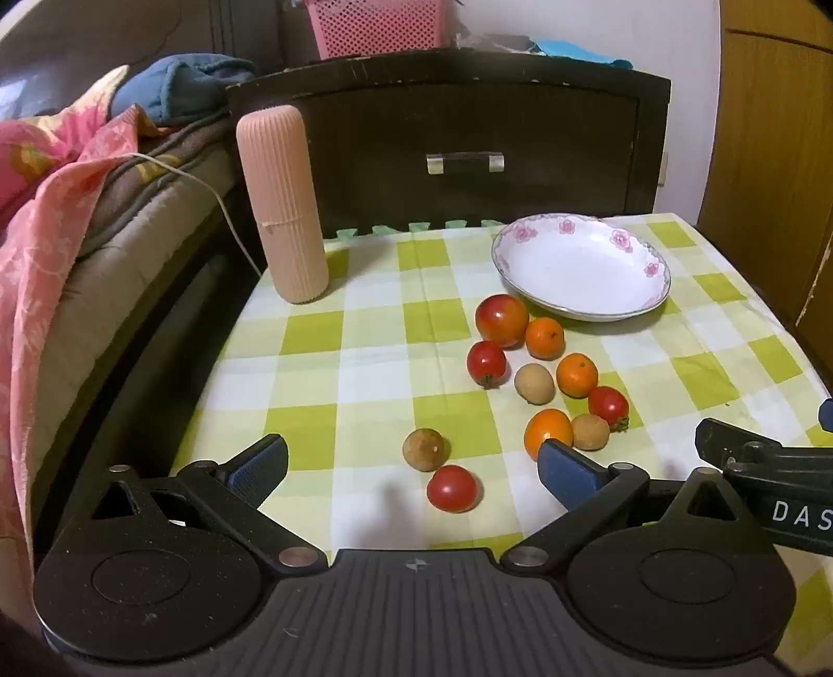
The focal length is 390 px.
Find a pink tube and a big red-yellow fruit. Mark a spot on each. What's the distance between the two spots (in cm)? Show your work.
Pink tube: pixel (282, 202), depth ≈ 29.9 cm
Big red-yellow fruit: pixel (502, 320), depth ≈ 29.8 cm
Offset across the image ≈ 20.7 cm
Depth offset = 29.9 - 29.8 = 0.1 cm
Straight-line distance = √(offset across the image² + depth offset²) = √(20.7² + 0.1²) = 20.7 cm
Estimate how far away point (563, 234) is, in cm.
41.1
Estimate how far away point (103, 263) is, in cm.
21.3
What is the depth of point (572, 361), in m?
0.27
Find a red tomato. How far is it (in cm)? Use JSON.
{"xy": [453, 488], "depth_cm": 21.1}
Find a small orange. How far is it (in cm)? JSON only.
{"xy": [544, 337], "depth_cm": 29.2}
